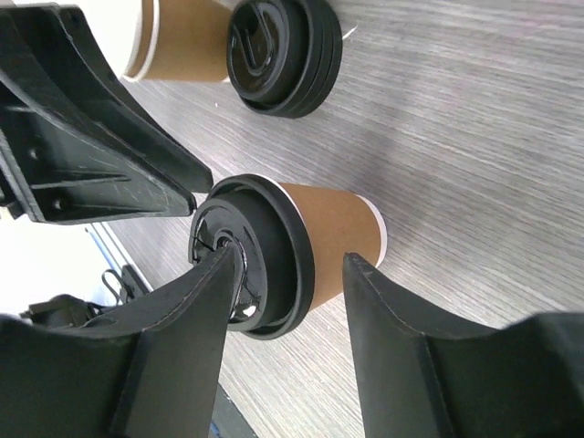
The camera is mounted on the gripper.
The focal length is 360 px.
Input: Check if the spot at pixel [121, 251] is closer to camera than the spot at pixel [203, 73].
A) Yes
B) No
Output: B)
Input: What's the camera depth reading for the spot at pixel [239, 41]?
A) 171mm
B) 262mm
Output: B)
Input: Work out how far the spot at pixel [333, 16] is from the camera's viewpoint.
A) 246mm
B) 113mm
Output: A)
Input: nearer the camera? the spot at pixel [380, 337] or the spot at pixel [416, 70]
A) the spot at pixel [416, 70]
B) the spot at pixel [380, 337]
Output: B)
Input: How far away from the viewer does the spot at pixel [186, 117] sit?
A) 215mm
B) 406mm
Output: B)
